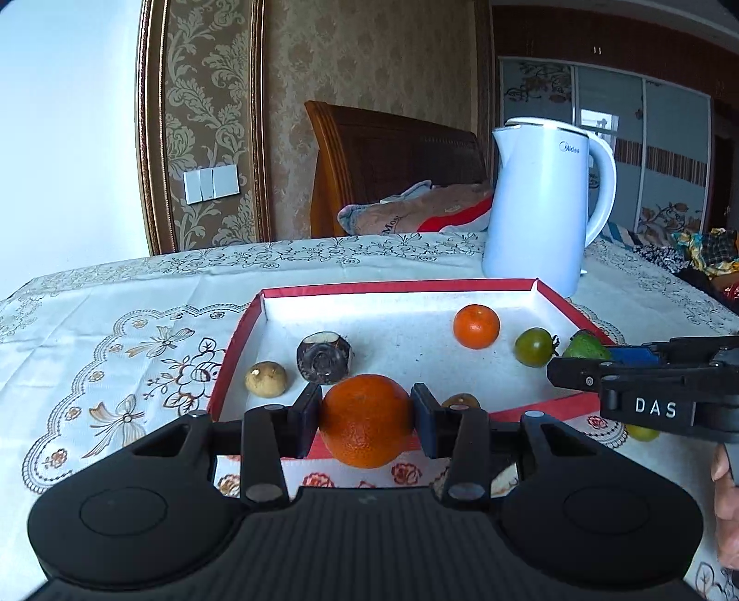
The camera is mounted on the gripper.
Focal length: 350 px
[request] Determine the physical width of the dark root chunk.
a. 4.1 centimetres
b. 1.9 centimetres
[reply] a. 4.1 centimetres
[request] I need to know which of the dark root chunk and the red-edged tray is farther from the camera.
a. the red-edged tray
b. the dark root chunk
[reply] a. the red-edged tray
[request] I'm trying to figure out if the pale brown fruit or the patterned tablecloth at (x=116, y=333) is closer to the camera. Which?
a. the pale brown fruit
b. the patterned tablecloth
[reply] a. the pale brown fruit
